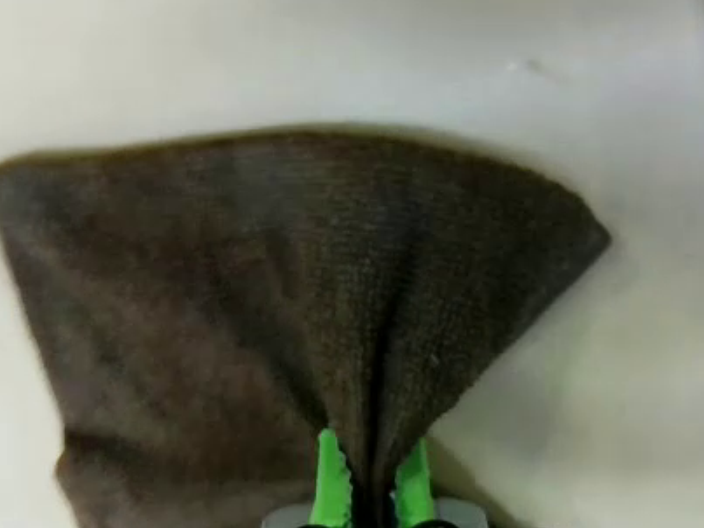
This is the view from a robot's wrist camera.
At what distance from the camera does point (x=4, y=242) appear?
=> 6.6 inches
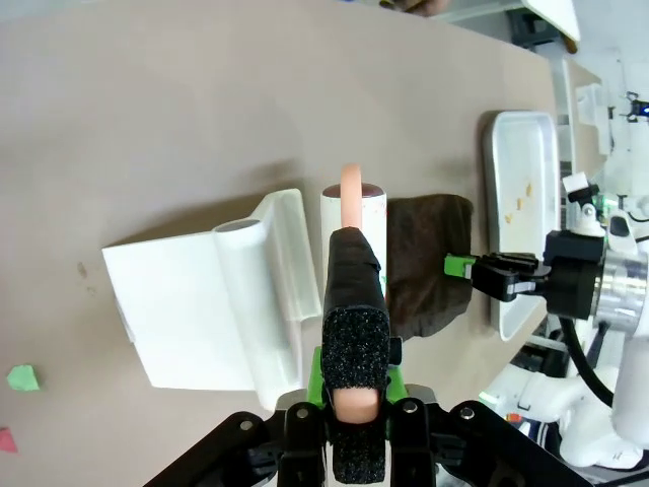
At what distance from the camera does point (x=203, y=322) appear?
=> 8.0 inches
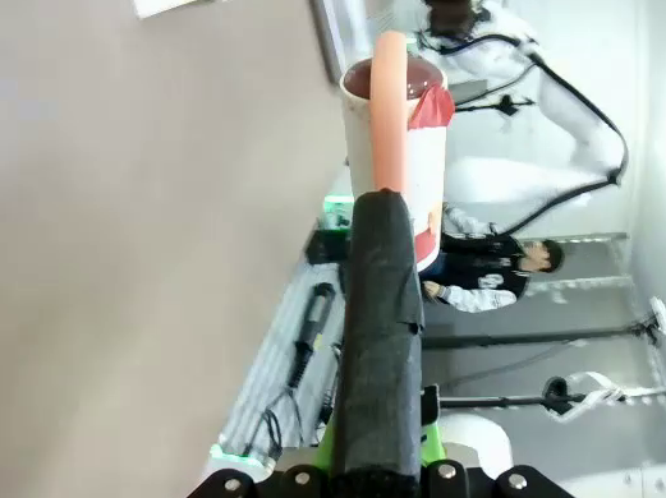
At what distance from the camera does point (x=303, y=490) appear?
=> 3.6 inches
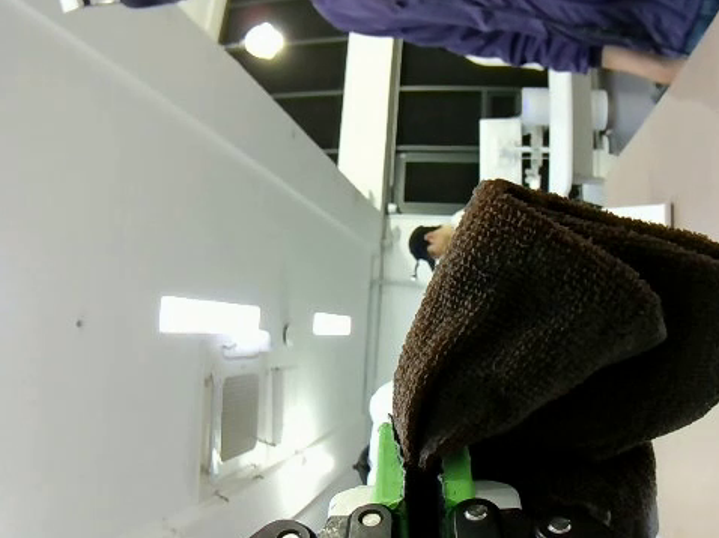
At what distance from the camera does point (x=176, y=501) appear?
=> 98.4 inches
